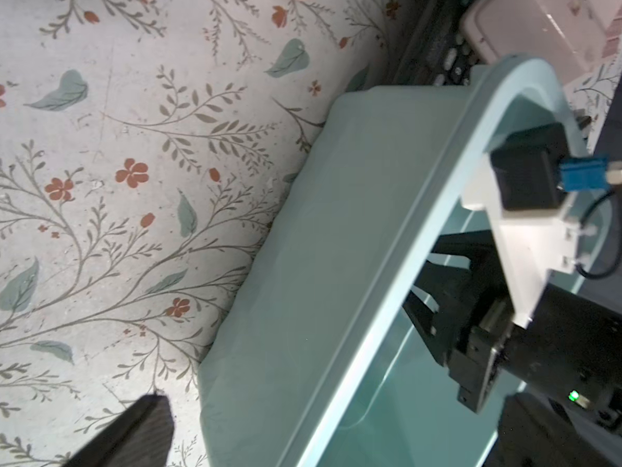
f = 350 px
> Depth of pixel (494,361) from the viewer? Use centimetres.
18.9 centimetres
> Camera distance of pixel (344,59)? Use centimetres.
25.4 centimetres
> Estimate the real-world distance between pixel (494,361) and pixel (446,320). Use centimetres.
3.4 centimetres
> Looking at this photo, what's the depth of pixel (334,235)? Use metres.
0.197 metres
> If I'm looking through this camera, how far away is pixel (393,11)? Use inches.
10.3 inches
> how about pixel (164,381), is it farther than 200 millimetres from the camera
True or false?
true
